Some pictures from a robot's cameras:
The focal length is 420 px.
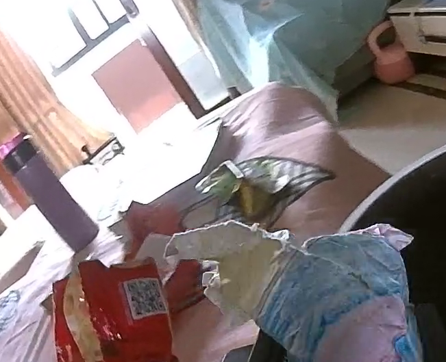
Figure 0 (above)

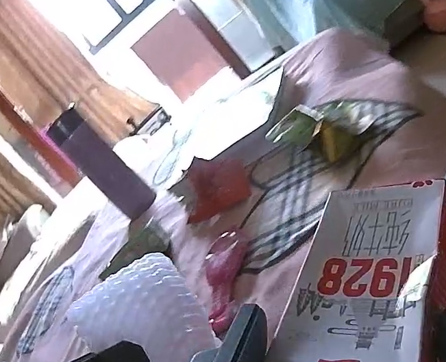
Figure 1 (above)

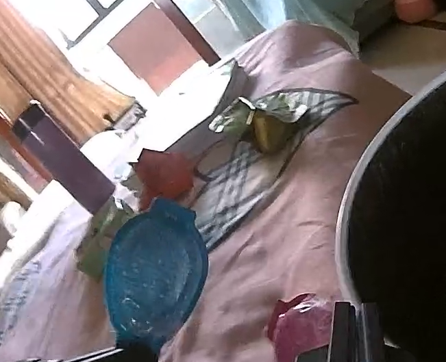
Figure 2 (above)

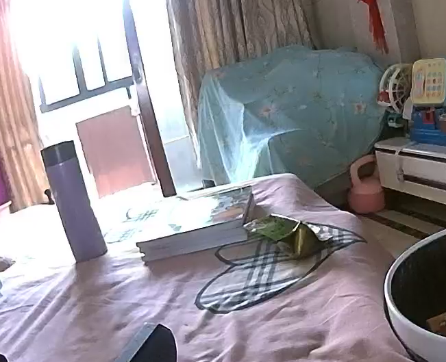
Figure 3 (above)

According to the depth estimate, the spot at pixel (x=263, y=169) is 1.79 metres from the camera.
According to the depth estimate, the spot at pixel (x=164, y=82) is 2.72 metres from the camera.
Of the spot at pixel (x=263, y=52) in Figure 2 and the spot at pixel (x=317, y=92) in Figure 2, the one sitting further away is the spot at pixel (x=263, y=52) in Figure 2.
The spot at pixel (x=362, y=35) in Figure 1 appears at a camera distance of 1.44 metres.
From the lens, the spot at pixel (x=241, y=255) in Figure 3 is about 0.50 metres away.
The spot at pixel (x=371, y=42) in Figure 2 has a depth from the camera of 1.60 metres.
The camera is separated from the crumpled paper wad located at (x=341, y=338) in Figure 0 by 0.07 metres.
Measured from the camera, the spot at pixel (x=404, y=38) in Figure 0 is 1.49 metres away.
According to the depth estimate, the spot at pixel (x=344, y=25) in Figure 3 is 2.34 metres from the camera.
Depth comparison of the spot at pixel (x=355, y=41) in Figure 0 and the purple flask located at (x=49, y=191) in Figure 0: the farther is the spot at pixel (x=355, y=41) in Figure 0.
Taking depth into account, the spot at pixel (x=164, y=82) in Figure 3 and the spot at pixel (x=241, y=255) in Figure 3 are 2.38 metres apart.
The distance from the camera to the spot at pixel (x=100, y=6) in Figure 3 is 3.69 metres.
